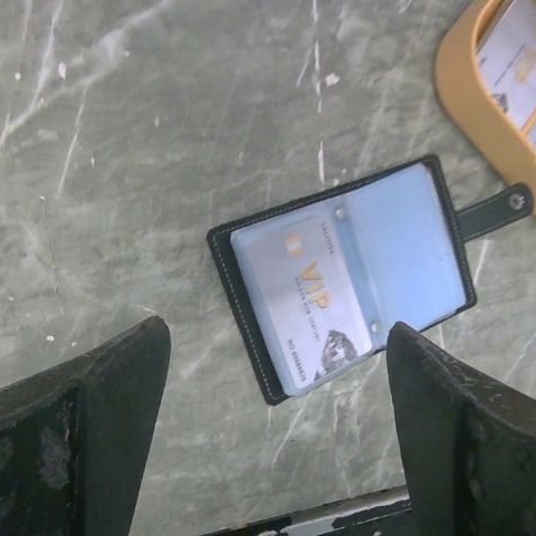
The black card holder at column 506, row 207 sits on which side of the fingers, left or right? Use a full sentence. Aligning the TCP with the black card holder at column 506, row 207 requires a shift to the right.
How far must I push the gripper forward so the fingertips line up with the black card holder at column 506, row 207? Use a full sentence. Depth-wise, along the approach, the black card holder at column 506, row 207 lies in front of the fingers by 5.6 in.
